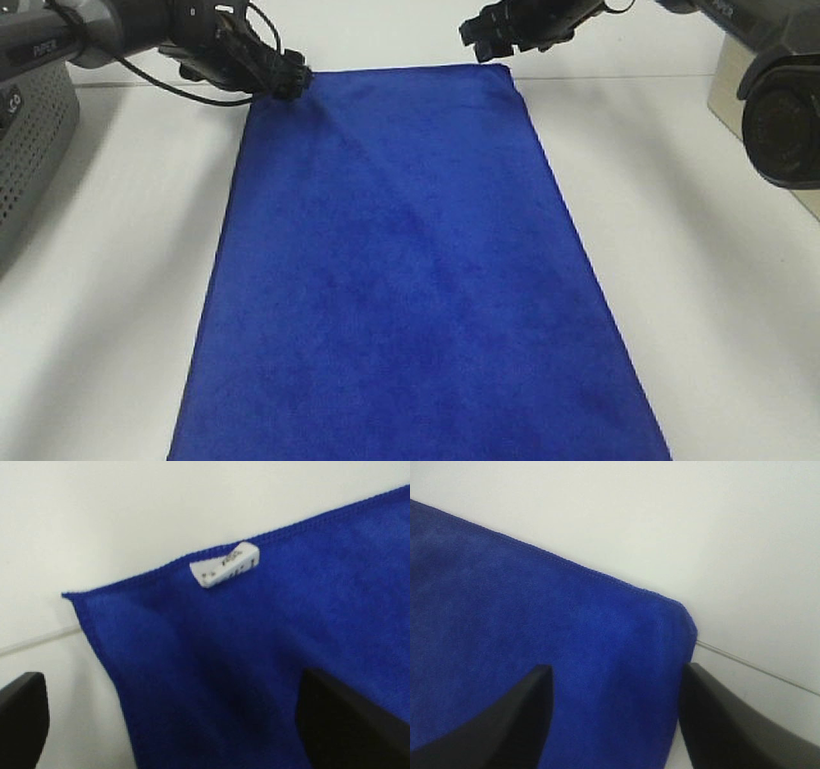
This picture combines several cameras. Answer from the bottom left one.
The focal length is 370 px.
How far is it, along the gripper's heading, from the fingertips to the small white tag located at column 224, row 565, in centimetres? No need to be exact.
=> 7 centimetres
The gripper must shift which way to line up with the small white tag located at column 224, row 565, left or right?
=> right
